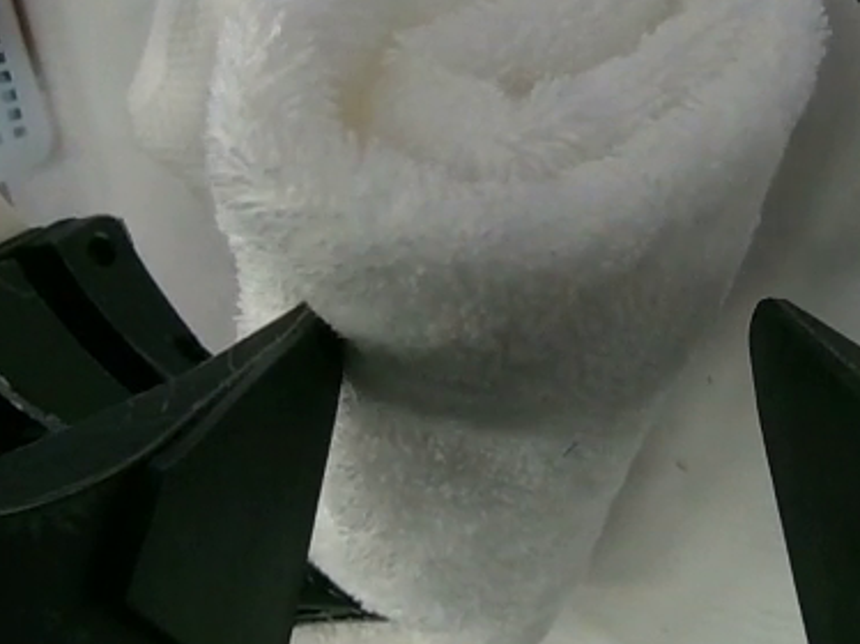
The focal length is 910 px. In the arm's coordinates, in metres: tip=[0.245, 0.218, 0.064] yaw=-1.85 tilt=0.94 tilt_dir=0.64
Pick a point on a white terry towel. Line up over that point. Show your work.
White terry towel: at (481, 60)
Spot straight below the gripper: (545, 323)
Gap right in the picture ≈ -0.002 m
Gap up in the picture ≈ 0.044 m
Picture right, in the arm's axes = (cos(yaw), sin(yaw)) = (cos(-1.85), sin(-1.85)) = (-0.276, -0.961)
Picture up, in the arm's axes = (-sin(yaw), cos(yaw)) = (0.961, -0.276)
Move = gap right * picture right + gap up * picture up = -0.002 * (-0.276, -0.961) + 0.044 * (0.961, -0.276) = (0.043, -0.010) m
Target = tip + move = (0.245, 0.218) + (0.043, -0.010) = (0.288, 0.208) m
Length of the move = sqrt(0.043^2 + (-0.010)^2) = 0.044 m
Already lined up (within 0.02 m)? 0.044 >= 0.02, so no
